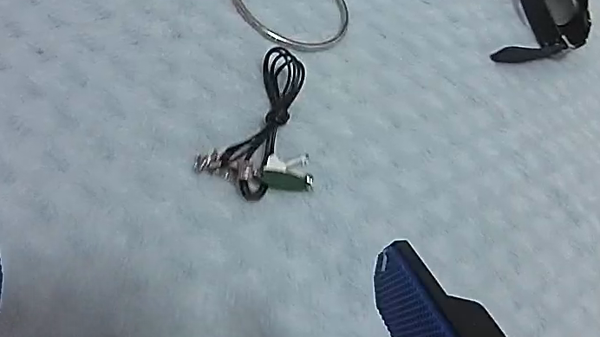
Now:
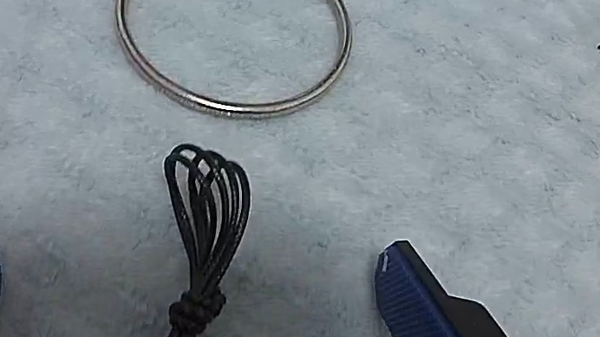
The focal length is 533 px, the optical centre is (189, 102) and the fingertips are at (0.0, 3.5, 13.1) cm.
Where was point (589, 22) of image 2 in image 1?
[489, 43]
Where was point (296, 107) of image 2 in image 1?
[318, 49]
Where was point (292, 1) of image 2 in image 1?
out of view
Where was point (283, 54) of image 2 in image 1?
[312, 21]
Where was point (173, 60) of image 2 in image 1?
[261, 15]
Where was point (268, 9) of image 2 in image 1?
out of view
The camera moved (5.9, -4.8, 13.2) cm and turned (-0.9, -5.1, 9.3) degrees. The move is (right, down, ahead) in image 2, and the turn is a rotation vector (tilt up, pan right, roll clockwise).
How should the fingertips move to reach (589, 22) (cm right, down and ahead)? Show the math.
Same point in image 1: (489, 43)
Lens distortion: too large to triangulate
Depth by eye: about 16.9 cm
Right of the camera: about 16.1 cm
Down from the camera: about -3.2 cm
From the fingertips = (right, down, depth) - fingertips = (16.1, -3.2, 16.9) - (0.0, 3.5, 13.1) = (16.1, -6.7, 3.8) cm
Would the fingertips close on that exact spot? no
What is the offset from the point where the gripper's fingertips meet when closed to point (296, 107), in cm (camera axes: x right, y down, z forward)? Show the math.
Same point in image 1: (318, 49)
Lens distortion: small
With the camera's turn undone = (318, 49) rotated by (0.9, 5.1, -9.3) degrees = (358, 14)
Disparity in y = 14 - 107 = -93 px
Pixels from centre = 14 - 102 = -88 px
Depth = (focal length * move down - pixels from centre * move ahead) / disparity = (533 * (-4.8) - (-88) * 13.2) / (-93) = (-2558.4 - (-1161.6)) / (-93) = -1396.8 / (-93) = 15.0 cm
Right of the camera = (x - centre x) * depth / focal length = (296 - 189) * 15.0 / 533 = 3.0 cm
Down from the camera = (y - centre y) * depth / focal length = (107 - 102) * 15.0 / 533 = 0.1 cm
From the fingertips = (right, down, depth) - fingertips = (3.0, 0.1, 15.0) - (0.0, 3.5, 13.1) = (3.0, -3.4, 1.9) cm
Would the fingertips close on that exact spot? no
